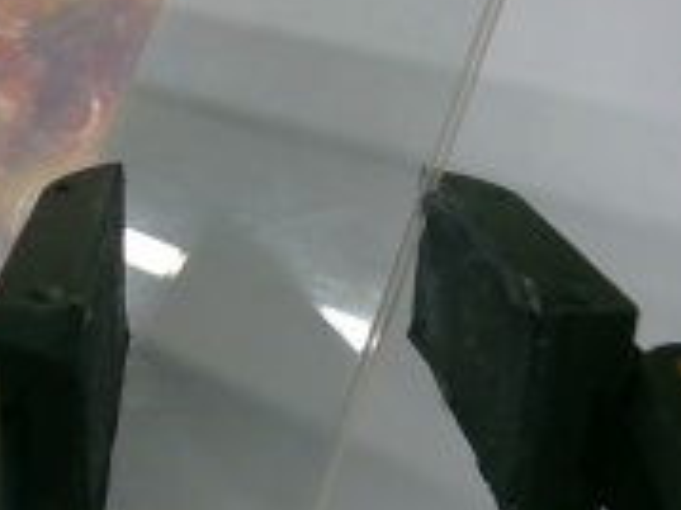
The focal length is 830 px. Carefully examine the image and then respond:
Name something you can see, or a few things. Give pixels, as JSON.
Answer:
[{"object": "plate", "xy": [294, 70]}]

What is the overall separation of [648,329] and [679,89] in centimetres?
7.3

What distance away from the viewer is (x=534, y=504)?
3.28 inches

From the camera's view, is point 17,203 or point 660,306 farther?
point 660,306

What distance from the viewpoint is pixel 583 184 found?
0.772 feet

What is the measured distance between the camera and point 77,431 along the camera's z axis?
74 millimetres

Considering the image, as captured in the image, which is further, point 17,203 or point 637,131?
point 637,131

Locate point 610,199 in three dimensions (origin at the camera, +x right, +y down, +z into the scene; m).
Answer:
(0.070, -0.015, 0.232)

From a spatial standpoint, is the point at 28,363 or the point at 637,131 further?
the point at 637,131

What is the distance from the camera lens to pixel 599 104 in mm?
246

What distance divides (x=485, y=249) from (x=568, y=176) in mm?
159

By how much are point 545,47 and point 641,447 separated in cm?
20.4

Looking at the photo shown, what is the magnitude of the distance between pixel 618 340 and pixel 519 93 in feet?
0.61

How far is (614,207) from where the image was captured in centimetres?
23.1

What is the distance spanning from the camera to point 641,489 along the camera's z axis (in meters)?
0.08

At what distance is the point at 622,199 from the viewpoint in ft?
0.76

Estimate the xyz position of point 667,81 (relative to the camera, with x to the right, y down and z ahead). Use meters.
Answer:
(0.090, -0.049, 0.246)

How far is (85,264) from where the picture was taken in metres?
0.08
